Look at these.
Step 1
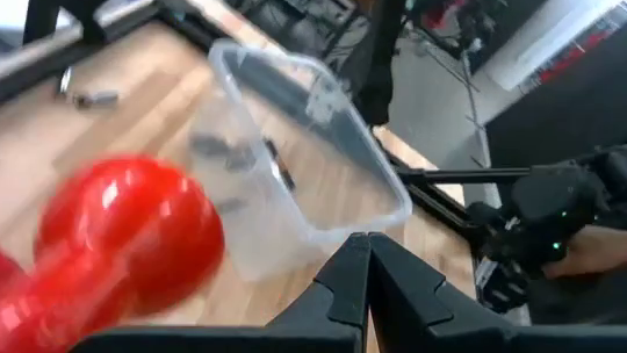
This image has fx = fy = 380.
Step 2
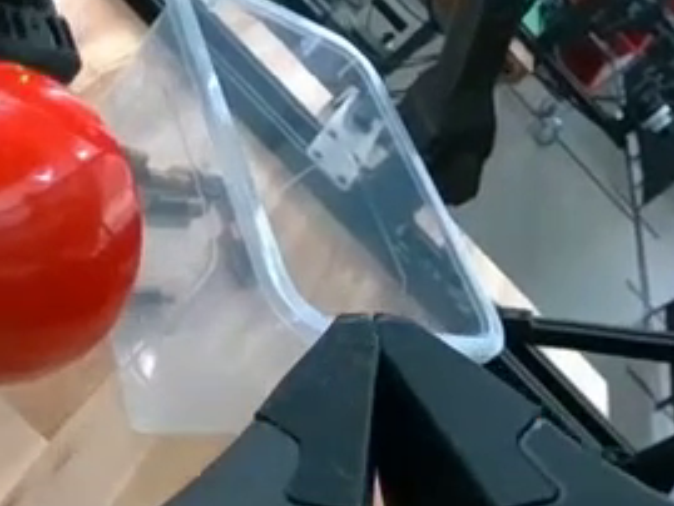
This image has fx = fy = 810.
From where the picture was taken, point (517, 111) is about 4.69 m away.
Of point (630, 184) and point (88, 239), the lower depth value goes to point (88, 239).
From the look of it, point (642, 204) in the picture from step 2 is 5.24 m from the camera.
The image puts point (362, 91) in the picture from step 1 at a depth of 0.60 m.
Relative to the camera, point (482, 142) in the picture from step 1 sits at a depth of 3.85 m.
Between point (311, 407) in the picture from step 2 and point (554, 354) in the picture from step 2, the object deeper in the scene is point (554, 354) in the picture from step 2.
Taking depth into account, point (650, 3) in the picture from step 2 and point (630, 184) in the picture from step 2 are 2.99 m apart.
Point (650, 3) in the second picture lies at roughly 2.44 m from the camera.
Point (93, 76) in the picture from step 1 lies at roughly 0.49 m from the camera.
